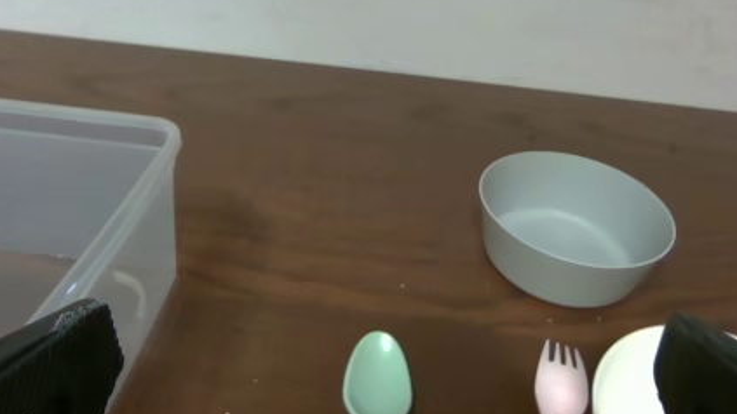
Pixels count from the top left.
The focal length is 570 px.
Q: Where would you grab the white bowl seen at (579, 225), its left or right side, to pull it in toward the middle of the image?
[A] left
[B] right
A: A
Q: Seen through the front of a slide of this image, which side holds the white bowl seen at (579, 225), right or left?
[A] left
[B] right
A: B
